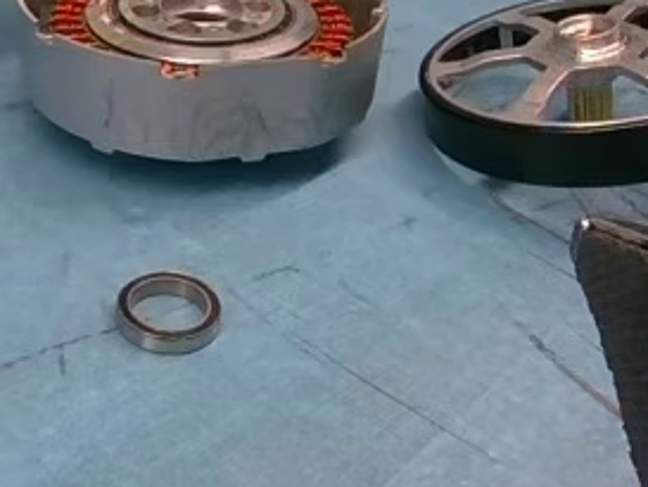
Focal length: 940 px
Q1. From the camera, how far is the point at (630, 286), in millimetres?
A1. about 98 millimetres

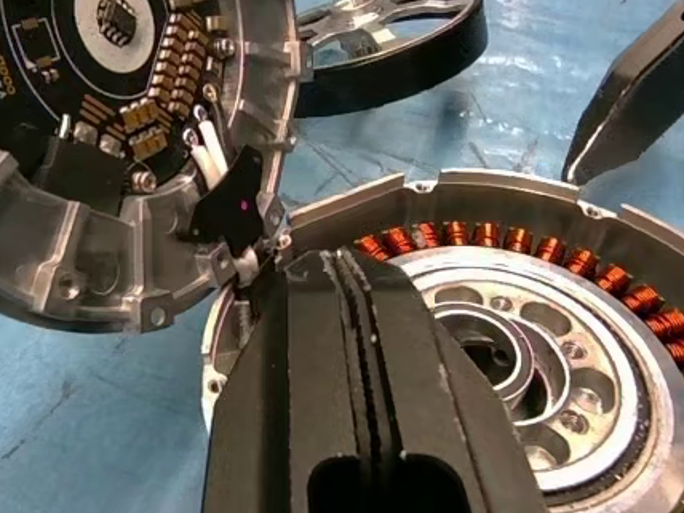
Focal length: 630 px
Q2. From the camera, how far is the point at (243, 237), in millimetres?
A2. about 112 millimetres

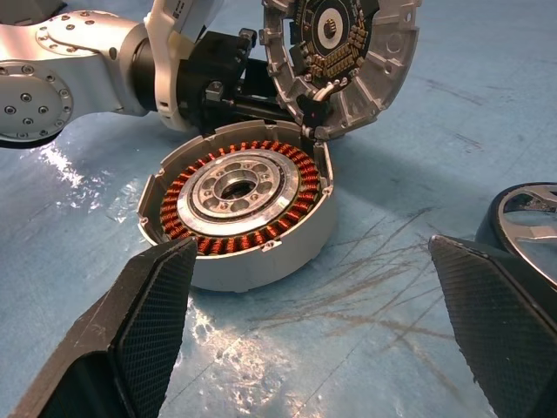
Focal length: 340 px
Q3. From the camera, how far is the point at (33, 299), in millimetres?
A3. about 178 millimetres

